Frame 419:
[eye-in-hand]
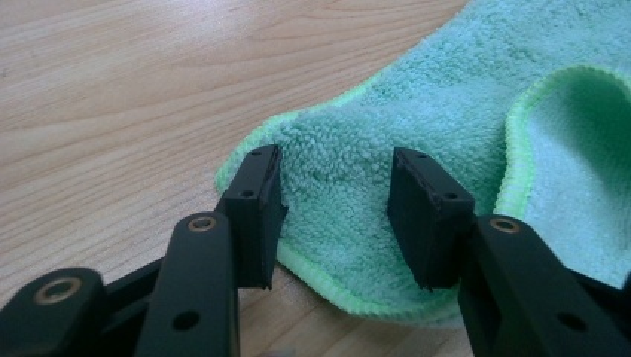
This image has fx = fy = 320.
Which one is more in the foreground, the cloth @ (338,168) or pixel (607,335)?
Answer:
Pixel (607,335).
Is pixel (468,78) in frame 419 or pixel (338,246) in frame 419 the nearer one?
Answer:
Pixel (338,246) in frame 419.
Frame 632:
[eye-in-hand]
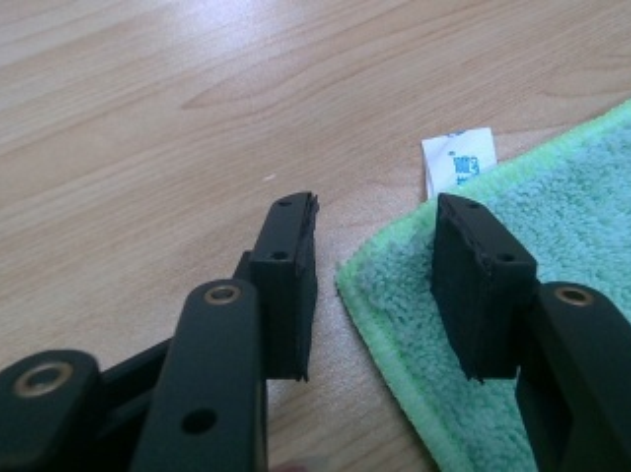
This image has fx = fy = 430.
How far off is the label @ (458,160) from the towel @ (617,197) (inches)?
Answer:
Approx. 1.7 inches.
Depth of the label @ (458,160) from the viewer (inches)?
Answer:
Approx. 4.8 inches.
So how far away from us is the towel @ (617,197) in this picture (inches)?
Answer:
Approx. 4.3 inches.
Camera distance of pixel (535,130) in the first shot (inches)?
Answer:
Approx. 4.5 inches.
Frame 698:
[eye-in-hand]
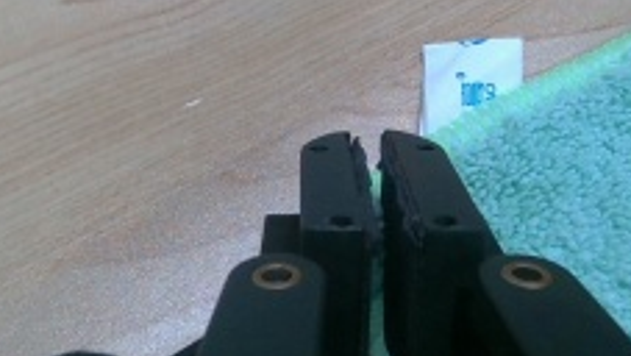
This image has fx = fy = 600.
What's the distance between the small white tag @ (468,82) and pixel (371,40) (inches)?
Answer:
Approx. 0.9 inches.
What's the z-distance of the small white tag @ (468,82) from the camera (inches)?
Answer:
Approx. 5.0 inches.
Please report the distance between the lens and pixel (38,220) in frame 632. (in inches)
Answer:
Approx. 4.8 inches.
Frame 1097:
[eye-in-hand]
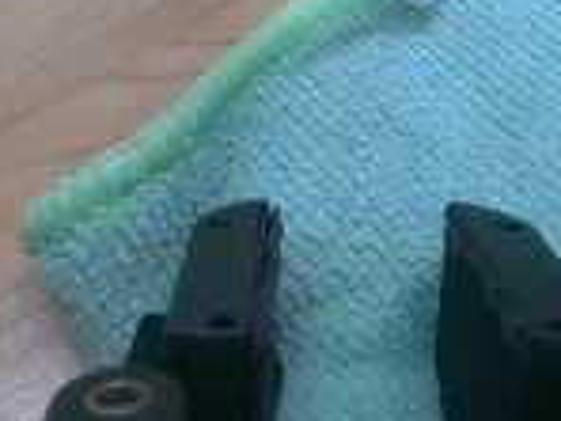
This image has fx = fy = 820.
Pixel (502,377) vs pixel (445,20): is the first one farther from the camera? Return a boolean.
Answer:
False
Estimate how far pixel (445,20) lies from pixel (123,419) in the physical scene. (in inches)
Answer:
Approx. 3.3 inches.
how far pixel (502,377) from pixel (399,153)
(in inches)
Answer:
Approx. 1.8 inches.
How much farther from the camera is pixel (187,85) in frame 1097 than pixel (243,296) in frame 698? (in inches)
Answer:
2.1 inches.
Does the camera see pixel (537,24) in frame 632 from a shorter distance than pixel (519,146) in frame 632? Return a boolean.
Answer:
False
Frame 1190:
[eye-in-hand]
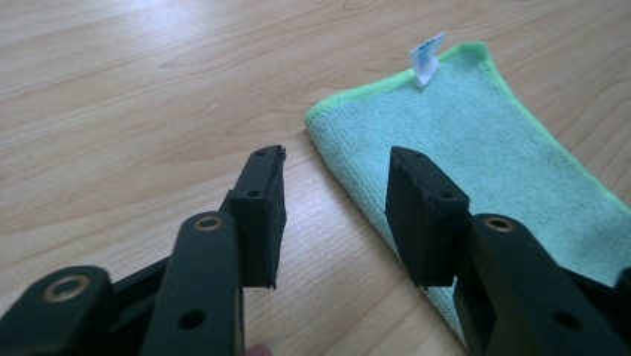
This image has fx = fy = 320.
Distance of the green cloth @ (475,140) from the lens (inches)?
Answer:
Approx. 6.9 inches.
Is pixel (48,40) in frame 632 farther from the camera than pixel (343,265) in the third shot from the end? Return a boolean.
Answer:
True
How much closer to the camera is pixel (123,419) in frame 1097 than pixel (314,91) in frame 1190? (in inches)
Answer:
4.4 inches.
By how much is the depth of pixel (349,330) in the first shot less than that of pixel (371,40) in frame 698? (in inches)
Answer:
1.3 inches.
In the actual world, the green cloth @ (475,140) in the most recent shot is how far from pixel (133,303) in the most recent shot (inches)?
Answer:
Approx. 6.8 inches.
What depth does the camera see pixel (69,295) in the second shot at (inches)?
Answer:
Approx. 4.4 inches.
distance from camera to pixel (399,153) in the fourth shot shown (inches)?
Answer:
Approx. 4.5 inches.
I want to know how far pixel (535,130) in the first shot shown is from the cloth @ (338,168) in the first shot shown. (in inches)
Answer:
Approx. 2.9 inches.
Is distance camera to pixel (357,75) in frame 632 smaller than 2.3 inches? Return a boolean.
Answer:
False
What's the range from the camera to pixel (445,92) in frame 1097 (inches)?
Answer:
Approx. 4.8 inches.
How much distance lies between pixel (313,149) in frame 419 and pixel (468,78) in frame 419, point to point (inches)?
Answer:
Approx. 3.0 inches.
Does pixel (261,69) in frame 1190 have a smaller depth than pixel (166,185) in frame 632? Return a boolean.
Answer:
False
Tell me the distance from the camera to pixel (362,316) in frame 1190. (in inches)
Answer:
Approx. 5.1 inches.
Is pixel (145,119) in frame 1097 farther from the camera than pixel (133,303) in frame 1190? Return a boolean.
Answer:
True
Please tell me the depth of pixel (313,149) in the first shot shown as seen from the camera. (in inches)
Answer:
Approx. 4.0 inches.
